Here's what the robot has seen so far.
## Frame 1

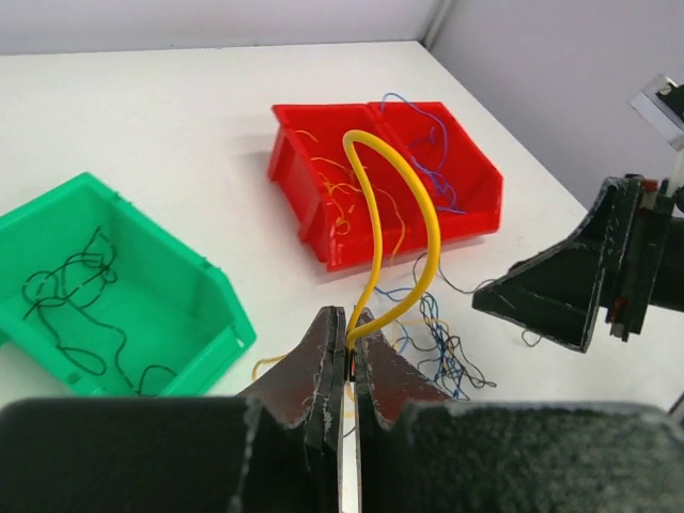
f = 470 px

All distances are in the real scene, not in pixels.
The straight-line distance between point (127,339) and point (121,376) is 1.3 in.
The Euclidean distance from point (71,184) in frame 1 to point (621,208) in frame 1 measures 14.8 in.
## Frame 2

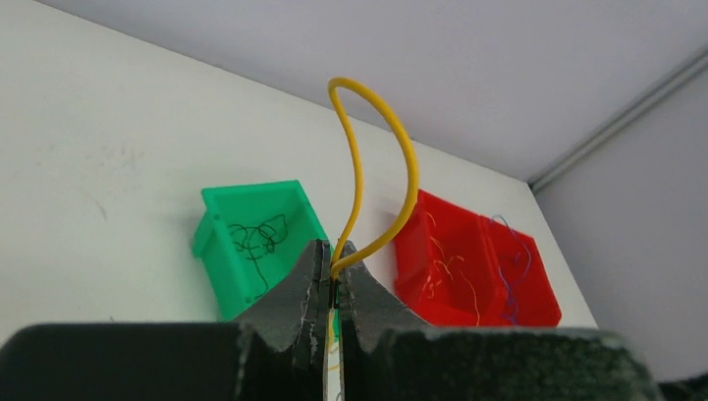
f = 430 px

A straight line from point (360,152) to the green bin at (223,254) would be 15.3 in long.
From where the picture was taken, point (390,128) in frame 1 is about 20.6 in away.
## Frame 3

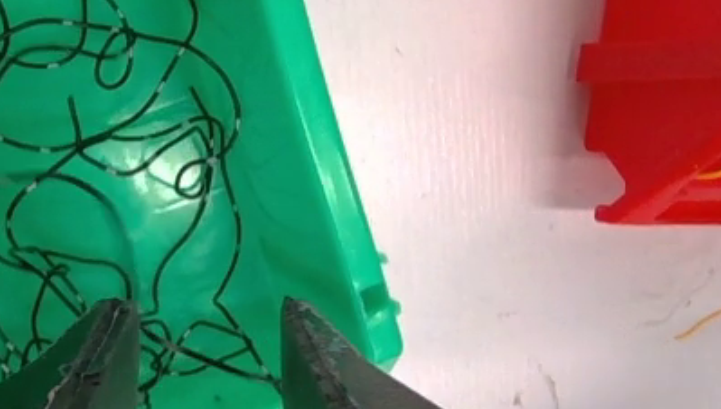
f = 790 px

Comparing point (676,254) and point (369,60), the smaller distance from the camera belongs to point (369,60).
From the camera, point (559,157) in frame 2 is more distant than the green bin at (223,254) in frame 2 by 22.9 in.
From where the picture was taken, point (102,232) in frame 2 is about 16.7 in away.
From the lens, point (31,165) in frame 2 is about 16.8 in away.
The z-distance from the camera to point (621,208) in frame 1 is 9.6 in.
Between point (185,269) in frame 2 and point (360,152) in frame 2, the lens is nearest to point (185,269) in frame 2.
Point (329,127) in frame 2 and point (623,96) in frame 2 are 23.8 in apart.
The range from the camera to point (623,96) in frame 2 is 34.3 in.
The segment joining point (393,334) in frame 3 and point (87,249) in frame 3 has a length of 4.1 in.
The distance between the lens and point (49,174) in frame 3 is 9.3 in.
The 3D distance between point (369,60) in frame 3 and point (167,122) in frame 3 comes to 3.0 in.
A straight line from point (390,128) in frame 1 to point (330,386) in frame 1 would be 18.6 in long.
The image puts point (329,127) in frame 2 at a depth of 29.1 in.
